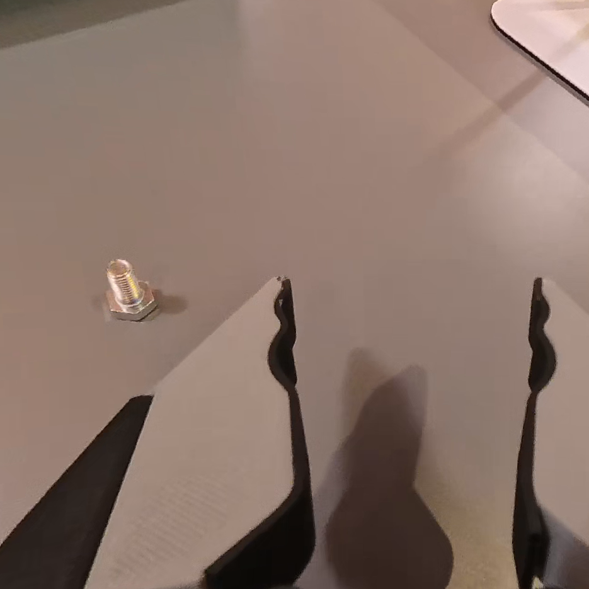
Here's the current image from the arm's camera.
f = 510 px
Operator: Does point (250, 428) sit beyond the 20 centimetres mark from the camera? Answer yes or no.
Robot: No.
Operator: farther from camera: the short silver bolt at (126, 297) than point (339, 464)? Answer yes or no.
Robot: Yes.
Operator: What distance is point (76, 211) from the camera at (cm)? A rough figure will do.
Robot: About 22 centimetres.
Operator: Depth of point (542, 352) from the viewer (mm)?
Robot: About 95 millimetres.
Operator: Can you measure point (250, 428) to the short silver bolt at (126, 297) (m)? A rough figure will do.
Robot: About 0.12 metres.
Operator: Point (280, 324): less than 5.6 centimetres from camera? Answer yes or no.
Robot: No.
